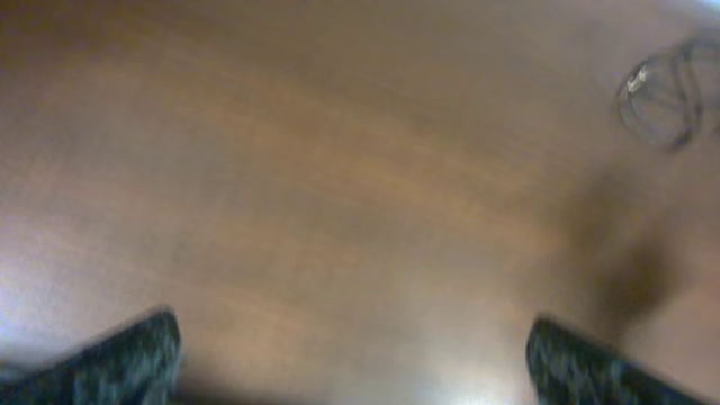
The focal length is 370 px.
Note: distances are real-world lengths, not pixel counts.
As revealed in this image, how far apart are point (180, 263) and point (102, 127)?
0.14m

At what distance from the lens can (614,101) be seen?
1.690 ft

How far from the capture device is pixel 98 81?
1.115 feet

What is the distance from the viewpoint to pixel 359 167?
0.39m

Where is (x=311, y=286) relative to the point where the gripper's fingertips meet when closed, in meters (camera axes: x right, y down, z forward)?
(-0.048, 0.047, 0.259)

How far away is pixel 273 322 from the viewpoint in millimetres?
339

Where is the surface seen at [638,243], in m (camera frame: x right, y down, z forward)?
(0.363, 0.053, 0.474)

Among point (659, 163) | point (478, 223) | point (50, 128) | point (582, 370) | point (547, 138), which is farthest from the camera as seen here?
point (659, 163)

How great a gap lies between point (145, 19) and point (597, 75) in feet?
1.89

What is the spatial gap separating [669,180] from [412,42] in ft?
1.36

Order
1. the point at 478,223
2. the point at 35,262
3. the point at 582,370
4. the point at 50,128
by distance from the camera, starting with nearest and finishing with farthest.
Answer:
1. the point at 582,370
2. the point at 35,262
3. the point at 50,128
4. the point at 478,223

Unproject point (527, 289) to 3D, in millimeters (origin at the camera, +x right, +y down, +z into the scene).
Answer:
(190, 99, 417)

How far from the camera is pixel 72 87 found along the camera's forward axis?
0.33 m

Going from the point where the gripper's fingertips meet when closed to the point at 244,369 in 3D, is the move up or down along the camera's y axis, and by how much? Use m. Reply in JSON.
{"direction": "down", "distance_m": 0.115}

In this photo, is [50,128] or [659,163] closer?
[50,128]

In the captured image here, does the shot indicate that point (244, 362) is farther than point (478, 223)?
No

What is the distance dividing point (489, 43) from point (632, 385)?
49.3 centimetres

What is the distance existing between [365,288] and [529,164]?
0.26m

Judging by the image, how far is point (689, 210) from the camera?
511mm

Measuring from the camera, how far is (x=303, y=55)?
15.80 inches

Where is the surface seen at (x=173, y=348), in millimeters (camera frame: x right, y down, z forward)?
(-48, 37, 92)

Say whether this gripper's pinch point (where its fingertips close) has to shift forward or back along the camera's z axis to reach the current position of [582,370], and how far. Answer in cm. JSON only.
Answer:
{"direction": "back", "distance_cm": 2.0}

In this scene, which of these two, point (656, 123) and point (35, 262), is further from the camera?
point (656, 123)

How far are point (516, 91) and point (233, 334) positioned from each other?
17.16 inches

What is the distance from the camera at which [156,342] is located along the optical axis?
83 millimetres

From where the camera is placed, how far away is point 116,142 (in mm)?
334

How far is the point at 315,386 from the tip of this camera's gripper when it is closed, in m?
0.28
